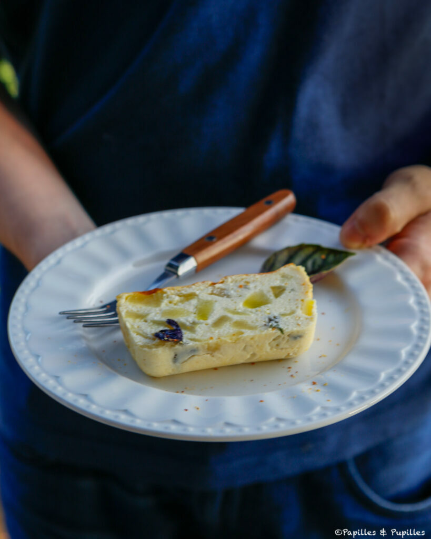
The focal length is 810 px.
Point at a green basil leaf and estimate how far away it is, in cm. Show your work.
Position in the image: (308, 259)
Edge pixels: (263, 262), (354, 253)
Size in the image = sqrt((354 - 263)^2 + (262 - 253)^2) = 91 px
Actual size: about 5.5 cm
Distance = focal length * actual size / size in the image = 810 * 5.5 / 91 = 49.0 cm
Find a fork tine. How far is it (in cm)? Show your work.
Position in the image: (84, 311)
Edge pixels: (58, 313), (106, 309)
Size in the image = sqrt((106 - 58)^2 + (313 - 309)^2) = 48 px
Actual size: about 2.7 cm
Distance = focal length * actual size / size in the image = 810 * 2.7 / 48 = 45.6 cm
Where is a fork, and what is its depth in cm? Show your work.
Position in the image: (202, 252)
Edge pixels: (74, 321), (294, 196)
Size in the image = sqrt((294 - 74)^2 + (321 - 196)^2) = 253 px
Actual size: about 15.7 cm
Distance = focal length * actual size / size in the image = 810 * 15.7 / 253 = 50.3 cm
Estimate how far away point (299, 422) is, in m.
0.37
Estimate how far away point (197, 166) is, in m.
0.54
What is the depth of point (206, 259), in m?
0.49
